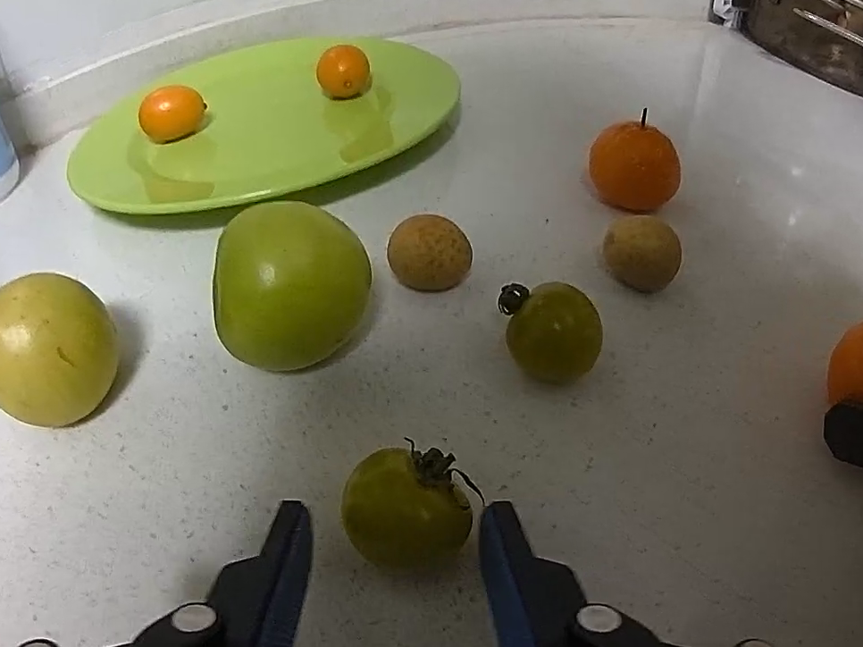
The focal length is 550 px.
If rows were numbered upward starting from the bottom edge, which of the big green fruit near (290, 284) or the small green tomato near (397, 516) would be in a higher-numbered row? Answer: the big green fruit
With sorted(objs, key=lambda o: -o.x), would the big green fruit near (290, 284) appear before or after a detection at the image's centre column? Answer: after
